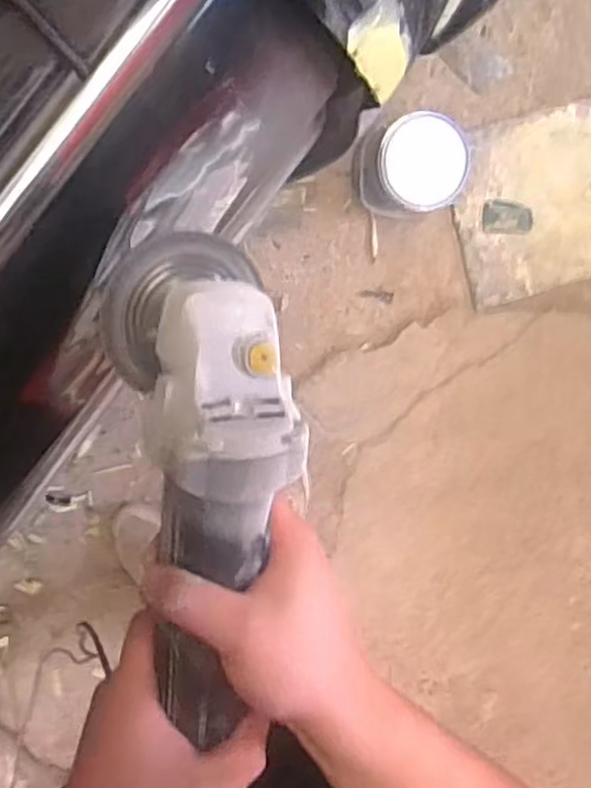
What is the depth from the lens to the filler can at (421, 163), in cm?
123.2
